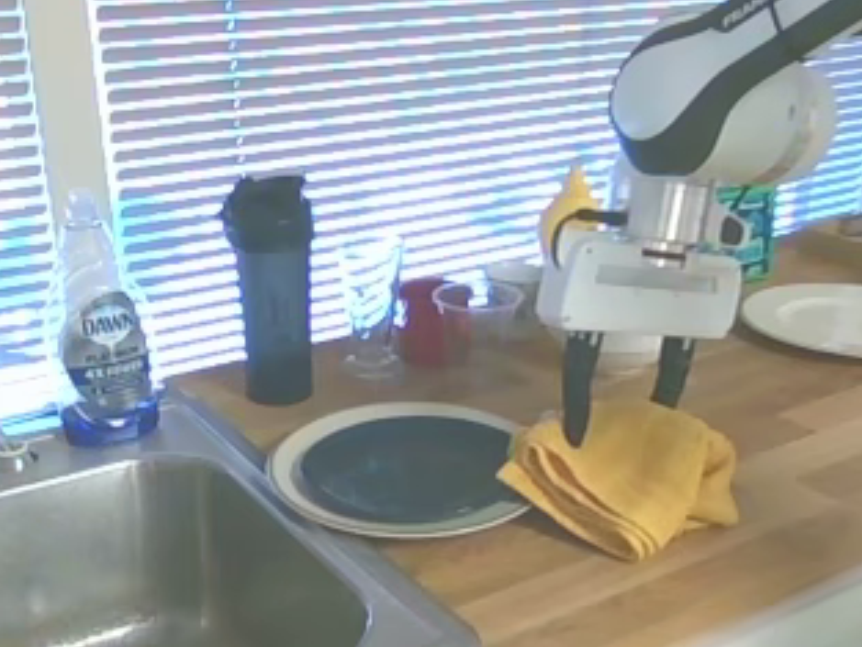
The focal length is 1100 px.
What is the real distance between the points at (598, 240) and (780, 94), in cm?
16.9
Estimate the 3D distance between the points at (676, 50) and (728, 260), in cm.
24.3
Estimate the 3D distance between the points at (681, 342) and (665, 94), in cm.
26.8
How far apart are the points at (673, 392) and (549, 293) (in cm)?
16.6
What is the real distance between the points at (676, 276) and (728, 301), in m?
0.066
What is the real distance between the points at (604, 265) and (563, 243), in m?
0.040
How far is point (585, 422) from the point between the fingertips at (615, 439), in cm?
5.2
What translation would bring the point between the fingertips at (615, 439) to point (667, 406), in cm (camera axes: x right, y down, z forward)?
4.7, -2.9, 0.5
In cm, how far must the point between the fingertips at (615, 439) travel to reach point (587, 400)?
6.2
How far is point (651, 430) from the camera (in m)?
0.973
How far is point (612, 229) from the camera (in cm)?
89.2
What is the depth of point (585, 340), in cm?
89.8
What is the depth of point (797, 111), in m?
0.774
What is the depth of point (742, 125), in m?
0.751
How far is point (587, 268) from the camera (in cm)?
87.1
